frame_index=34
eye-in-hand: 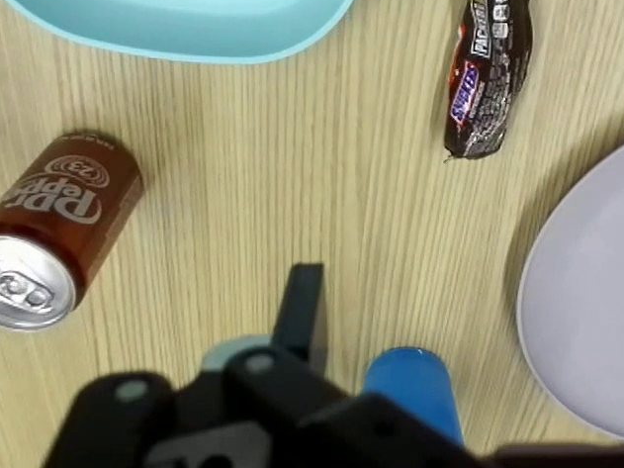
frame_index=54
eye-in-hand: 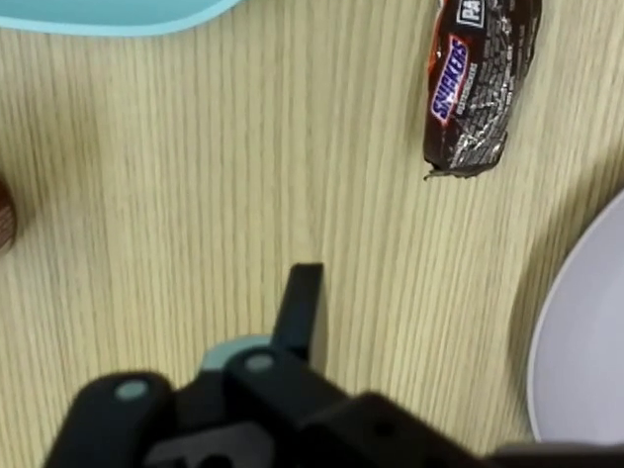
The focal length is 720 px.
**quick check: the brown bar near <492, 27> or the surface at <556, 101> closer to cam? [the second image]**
the brown bar near <492, 27>

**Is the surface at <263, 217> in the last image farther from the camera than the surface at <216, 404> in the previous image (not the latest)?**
yes

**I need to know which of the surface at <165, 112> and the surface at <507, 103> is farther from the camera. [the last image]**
the surface at <165, 112>

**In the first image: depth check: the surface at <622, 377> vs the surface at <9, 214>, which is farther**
the surface at <622, 377>

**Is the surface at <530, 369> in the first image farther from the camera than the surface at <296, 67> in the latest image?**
yes

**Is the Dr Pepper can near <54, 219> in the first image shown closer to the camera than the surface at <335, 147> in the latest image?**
no

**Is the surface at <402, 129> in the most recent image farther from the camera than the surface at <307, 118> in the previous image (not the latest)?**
no

